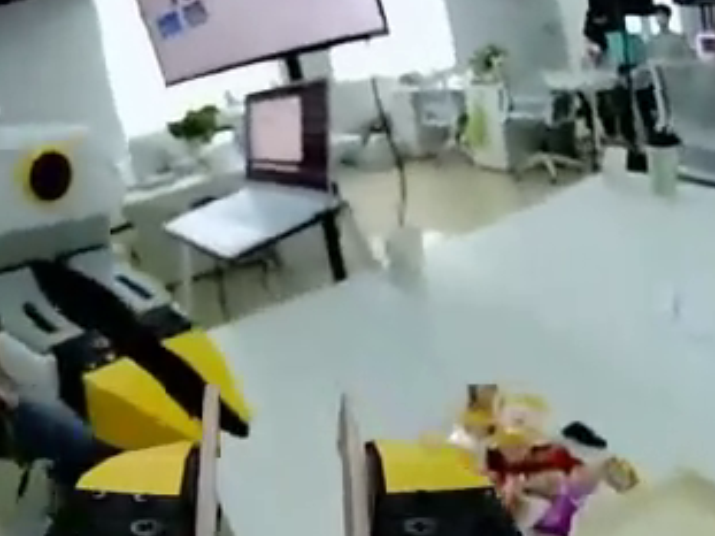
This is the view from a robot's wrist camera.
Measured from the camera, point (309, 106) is 93.1 cm away.
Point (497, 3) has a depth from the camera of 518.8 cm.
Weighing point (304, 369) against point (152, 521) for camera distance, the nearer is point (152, 521).
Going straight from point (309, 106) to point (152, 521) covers 93.7 cm.
